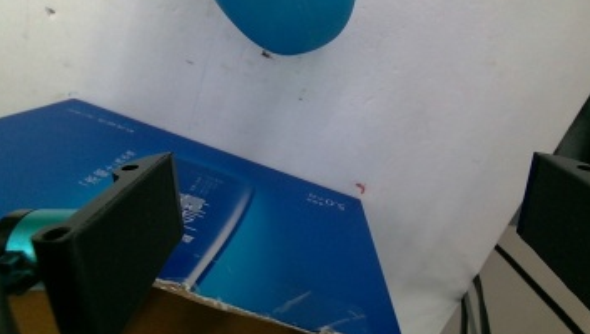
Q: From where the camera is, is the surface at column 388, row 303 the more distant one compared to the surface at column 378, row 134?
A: No.
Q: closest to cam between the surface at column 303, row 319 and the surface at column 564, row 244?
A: surface at column 564, row 244
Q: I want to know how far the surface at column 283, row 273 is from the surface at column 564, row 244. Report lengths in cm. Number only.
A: 13.3
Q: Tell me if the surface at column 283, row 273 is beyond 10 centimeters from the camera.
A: Yes.
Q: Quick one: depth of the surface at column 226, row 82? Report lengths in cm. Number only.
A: 28.4
